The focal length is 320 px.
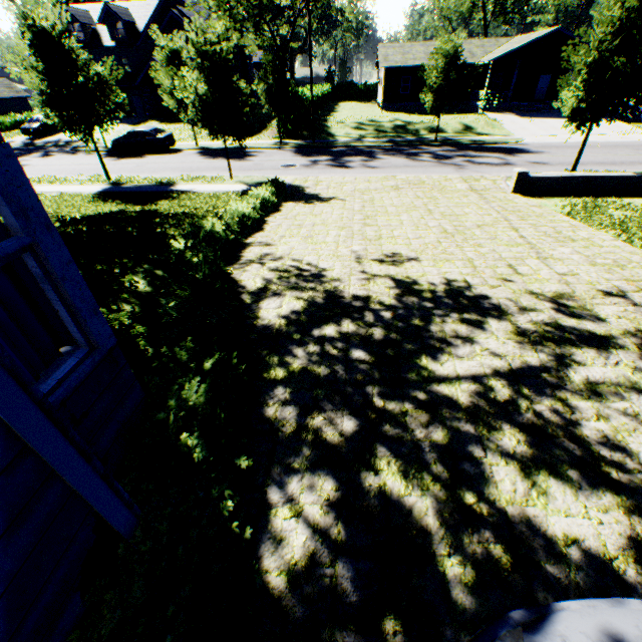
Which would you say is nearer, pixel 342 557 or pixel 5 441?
pixel 5 441

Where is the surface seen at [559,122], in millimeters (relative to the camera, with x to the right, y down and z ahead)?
(21465, -17850, 28922)

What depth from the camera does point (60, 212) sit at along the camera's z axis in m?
12.1

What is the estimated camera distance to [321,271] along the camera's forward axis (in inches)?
275

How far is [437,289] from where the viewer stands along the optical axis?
6.19 m

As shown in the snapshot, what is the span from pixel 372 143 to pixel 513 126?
45.9 ft

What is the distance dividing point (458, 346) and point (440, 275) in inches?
89.4

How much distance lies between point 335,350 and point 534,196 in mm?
13776

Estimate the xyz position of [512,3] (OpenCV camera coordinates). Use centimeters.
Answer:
(3137, -5211, 5269)

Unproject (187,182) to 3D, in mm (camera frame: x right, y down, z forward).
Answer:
(-7125, -7392, 17078)

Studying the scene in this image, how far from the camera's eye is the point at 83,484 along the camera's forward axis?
6.34ft

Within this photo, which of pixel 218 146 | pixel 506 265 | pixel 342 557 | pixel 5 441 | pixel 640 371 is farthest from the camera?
pixel 218 146

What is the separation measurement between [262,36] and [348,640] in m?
37.6

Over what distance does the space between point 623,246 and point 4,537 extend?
1140 cm

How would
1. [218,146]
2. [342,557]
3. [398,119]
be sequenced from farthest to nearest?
[398,119], [218,146], [342,557]

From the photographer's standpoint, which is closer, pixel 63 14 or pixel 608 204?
pixel 608 204

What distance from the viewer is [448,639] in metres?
2.36

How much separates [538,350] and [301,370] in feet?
11.5

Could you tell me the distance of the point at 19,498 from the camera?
1.57 m

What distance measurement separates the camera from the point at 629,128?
26.5 metres

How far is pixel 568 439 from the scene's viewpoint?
3.60m

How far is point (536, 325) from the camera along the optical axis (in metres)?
5.23

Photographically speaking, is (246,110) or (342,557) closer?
(342,557)
